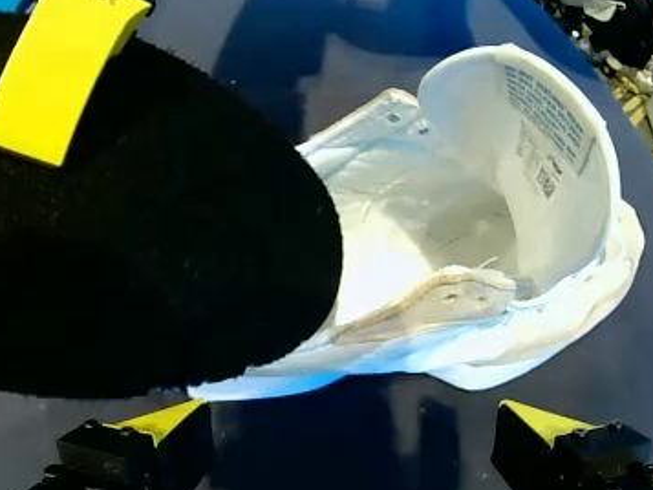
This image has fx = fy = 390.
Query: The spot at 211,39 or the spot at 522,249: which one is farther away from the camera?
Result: The spot at 211,39.
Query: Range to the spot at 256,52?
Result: 32.5 cm.
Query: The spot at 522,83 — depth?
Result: 8.8 cm.
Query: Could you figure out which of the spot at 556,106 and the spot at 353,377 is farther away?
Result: The spot at 353,377.
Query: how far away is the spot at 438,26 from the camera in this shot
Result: 35.3 cm.
